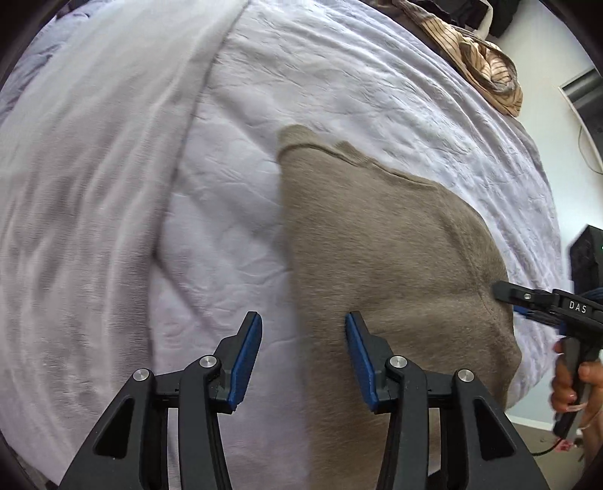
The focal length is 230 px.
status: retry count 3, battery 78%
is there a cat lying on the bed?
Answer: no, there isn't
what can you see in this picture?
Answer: a brownish garment on a pale quilted bed, a greyish blanket, a striped cloth, black gripper jaws with blue pads, and a hand holding another black device.
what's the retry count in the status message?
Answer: 3
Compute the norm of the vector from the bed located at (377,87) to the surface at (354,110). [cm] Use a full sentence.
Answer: The distance of the bed located at (377,87) from the surface at (354,110) is about 8 centimeters.
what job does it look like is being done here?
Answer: it looks like a piece of clothing laid out on a bed is being handled or folded with grippers.
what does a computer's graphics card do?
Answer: it works out the images that get shown on the screen.
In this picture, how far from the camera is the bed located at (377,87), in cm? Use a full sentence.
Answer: The distance from the camera to the bed located at (377,87) comes out to 26 centimeters.
